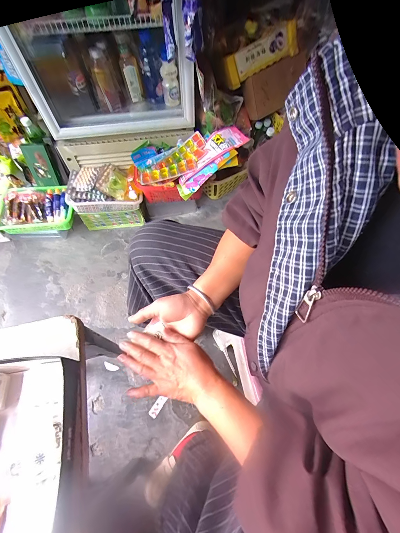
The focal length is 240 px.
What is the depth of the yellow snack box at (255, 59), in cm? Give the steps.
Edge pixels: (224, 75), (297, 33)
Actual size ~ 30.7 cm
Size in the image = sqrt((297 - 224)**2 + (75 - 33)**2) = 84 px
Distance from the camera = focal length * actual size / size in the image = 240 * 30.7 / 84 = 87.7 cm
